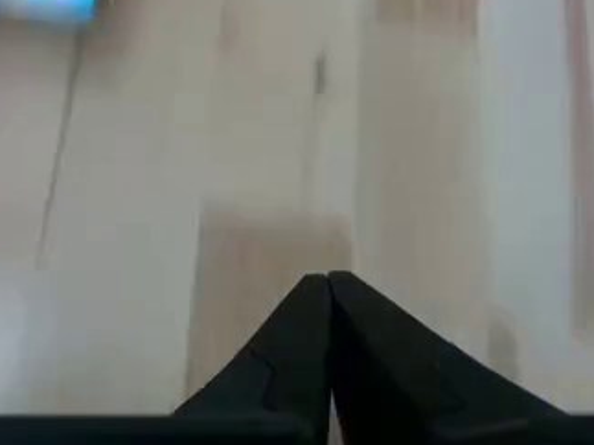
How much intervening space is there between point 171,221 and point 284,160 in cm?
3.8

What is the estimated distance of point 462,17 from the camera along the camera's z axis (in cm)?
20.6

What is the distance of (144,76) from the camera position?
0.177 meters

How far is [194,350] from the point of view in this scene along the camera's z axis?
0.162 meters

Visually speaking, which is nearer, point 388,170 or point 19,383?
point 19,383

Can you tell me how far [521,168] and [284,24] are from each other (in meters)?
0.090

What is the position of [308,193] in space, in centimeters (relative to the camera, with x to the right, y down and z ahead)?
(0.3, -0.9, 17.9)

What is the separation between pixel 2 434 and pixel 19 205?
140 millimetres

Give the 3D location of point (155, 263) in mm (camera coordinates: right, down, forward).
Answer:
(-40, 11, 165)

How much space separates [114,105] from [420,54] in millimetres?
101

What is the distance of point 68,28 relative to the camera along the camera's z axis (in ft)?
0.574

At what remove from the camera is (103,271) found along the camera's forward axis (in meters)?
0.161

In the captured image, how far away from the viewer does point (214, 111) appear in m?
0.179

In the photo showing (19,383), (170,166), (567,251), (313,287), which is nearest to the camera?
(313,287)

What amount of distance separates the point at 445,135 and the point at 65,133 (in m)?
0.118

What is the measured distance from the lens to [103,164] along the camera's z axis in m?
0.168

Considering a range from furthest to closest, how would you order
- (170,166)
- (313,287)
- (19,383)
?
(170,166), (19,383), (313,287)

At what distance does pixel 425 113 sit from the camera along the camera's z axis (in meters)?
0.193

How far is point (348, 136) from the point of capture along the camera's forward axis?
18.6 centimetres

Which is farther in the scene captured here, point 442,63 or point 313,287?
point 442,63

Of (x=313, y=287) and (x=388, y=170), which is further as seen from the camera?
(x=388, y=170)

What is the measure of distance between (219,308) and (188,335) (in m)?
0.011

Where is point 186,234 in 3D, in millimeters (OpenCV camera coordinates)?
(-32, 3, 169)
